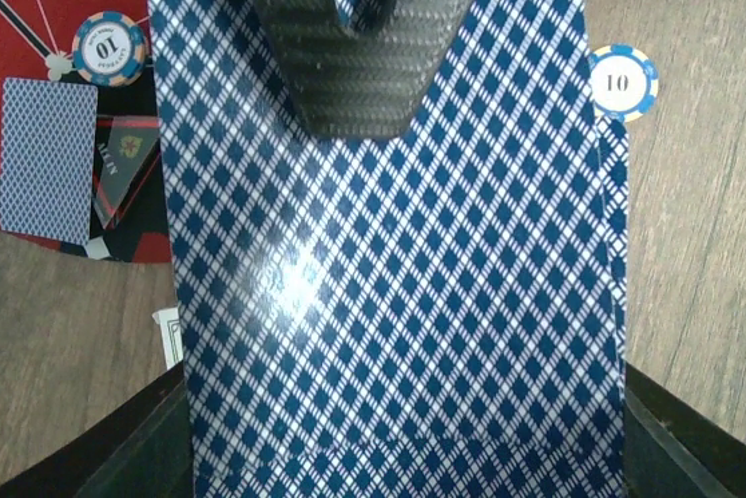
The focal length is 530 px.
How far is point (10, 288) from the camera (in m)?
0.292
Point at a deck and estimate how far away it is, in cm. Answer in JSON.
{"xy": [392, 299], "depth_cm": 7.2}
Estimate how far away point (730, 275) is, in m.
0.258
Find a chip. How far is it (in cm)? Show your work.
Location: (108, 47)
Edges: (110, 11), (110, 86)
Size in the image = 86 − 11 = 75 px
True size ≈ 4.0 cm
Depth = focal length × true size / size in the image = 530 × 4.0 / 75 = 28.3 cm
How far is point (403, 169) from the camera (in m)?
0.072
